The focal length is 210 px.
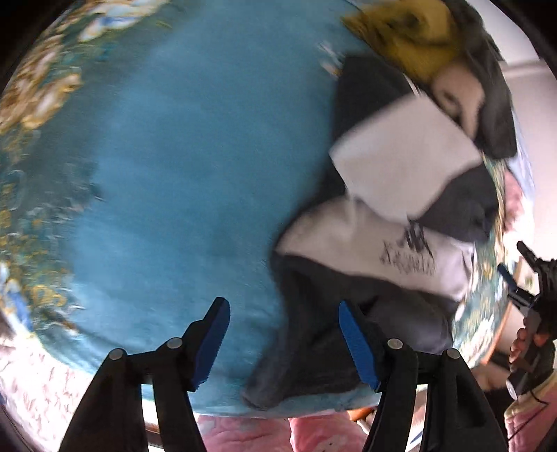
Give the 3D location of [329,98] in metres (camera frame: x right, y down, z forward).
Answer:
(0.057, -0.155, 0.201)

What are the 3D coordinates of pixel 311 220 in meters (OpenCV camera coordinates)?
(0.030, -0.015, 0.201)

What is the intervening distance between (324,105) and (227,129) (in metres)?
0.109

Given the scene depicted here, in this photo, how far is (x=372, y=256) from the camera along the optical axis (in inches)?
8.44

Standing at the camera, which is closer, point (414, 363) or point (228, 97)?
point (414, 363)

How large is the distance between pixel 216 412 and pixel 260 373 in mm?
99

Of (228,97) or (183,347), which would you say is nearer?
(183,347)

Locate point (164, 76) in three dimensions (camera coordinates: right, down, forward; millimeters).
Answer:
(-124, -173, 158)

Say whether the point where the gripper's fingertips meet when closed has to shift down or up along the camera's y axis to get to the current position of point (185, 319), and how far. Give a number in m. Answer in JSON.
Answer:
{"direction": "down", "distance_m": 0.045}

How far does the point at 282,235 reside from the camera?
20.1cm

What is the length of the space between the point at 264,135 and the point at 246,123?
0.069 ft

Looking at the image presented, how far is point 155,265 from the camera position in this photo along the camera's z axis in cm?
17.2

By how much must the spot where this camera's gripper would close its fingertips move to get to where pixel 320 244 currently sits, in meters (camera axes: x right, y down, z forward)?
(0.039, -0.028, 0.069)

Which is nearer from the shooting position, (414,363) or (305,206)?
(414,363)

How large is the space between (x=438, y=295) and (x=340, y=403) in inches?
9.05

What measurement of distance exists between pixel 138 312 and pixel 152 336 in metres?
0.029

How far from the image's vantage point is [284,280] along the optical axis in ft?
0.648

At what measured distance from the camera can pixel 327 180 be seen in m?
0.207

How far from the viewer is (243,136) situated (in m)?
0.184

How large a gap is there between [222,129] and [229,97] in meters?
0.039

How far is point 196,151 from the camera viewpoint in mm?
175

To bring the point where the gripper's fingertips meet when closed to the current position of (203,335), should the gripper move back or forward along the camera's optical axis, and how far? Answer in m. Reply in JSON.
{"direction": "back", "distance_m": 0.053}

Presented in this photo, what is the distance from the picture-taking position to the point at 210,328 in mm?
83

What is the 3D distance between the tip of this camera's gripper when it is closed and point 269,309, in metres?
0.083

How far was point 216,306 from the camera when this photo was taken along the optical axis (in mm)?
99
